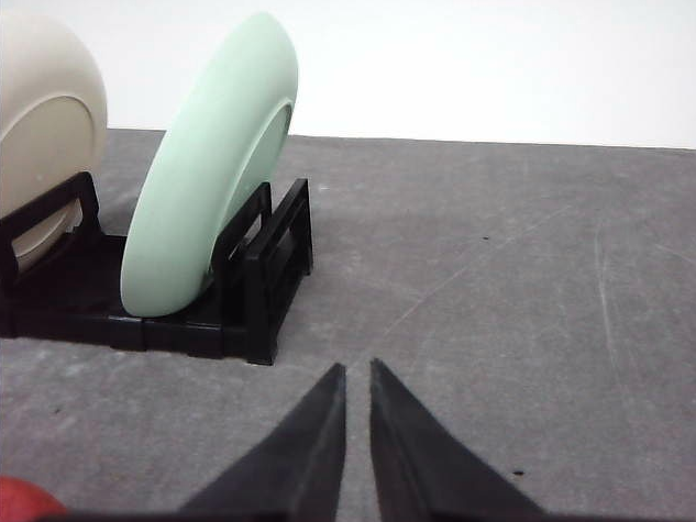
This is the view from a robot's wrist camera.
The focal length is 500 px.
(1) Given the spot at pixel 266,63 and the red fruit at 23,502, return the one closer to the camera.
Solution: red fruit at 23,502
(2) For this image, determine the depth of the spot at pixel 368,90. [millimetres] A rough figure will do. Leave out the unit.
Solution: 692
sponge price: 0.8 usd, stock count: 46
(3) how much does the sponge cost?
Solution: the sponge costs 0.8 usd.
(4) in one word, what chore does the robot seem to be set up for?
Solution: dishes
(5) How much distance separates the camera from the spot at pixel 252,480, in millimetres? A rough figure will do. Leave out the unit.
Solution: 74
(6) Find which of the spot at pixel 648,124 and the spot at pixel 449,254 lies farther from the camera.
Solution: spot at pixel 648,124
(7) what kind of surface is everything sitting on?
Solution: a scuffed grey tabletop
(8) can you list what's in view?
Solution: two dishes, black rack, red object, gripper fingers
